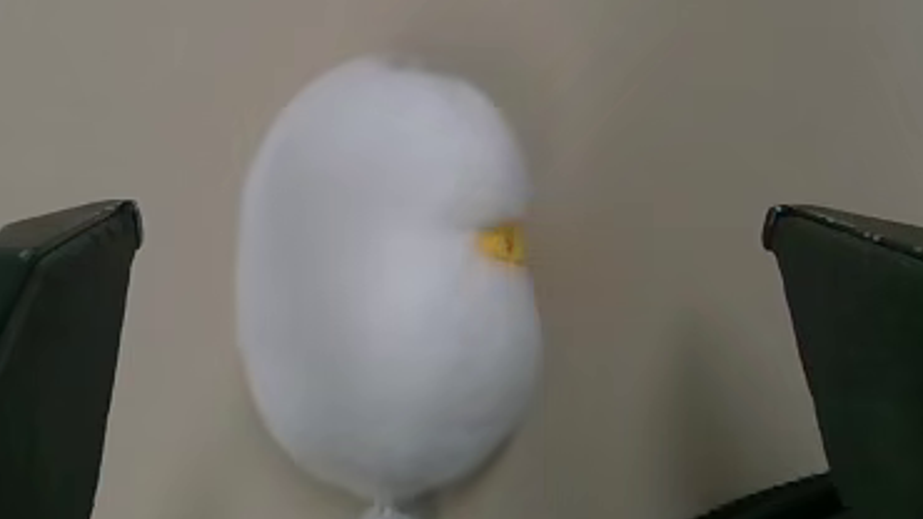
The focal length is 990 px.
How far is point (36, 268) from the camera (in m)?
0.074
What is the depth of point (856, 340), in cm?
8.6
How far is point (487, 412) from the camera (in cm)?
15.6
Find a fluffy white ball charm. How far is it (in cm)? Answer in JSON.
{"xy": [382, 278], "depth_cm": 16.0}
